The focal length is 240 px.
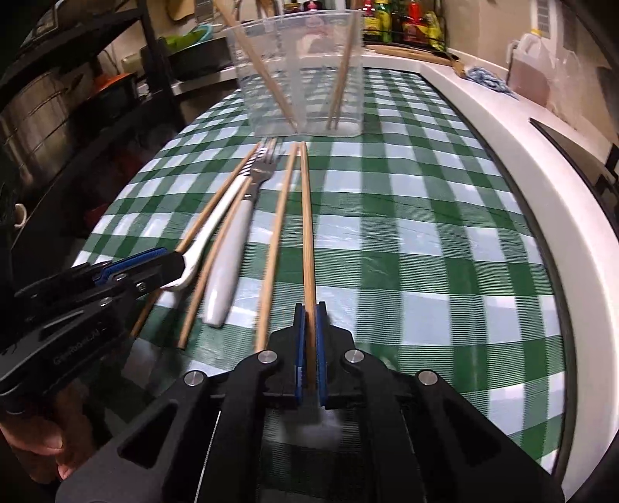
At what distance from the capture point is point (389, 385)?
0.063m

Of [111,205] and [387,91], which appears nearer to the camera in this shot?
[111,205]

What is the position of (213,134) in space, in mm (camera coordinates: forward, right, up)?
(304, -144, 179)

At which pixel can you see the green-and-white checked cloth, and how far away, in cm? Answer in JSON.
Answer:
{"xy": [426, 252], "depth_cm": 14.5}

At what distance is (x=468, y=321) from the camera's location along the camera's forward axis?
113mm

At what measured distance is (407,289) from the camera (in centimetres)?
13.1

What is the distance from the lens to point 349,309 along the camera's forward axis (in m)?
0.129

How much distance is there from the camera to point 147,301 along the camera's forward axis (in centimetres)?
14.3

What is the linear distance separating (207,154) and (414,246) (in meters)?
0.258

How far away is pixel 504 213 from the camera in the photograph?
157 millimetres

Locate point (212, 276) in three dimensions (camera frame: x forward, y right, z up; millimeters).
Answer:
(141, -61, -14)

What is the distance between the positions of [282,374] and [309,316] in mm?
50

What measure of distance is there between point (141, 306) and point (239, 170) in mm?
158

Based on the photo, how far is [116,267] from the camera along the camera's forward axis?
112 millimetres

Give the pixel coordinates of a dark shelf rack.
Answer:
(120, 130)

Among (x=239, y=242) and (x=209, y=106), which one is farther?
(x=209, y=106)

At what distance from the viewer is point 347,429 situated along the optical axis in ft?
0.296

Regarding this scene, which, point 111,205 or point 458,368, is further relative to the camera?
point 111,205

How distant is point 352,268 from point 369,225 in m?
0.037
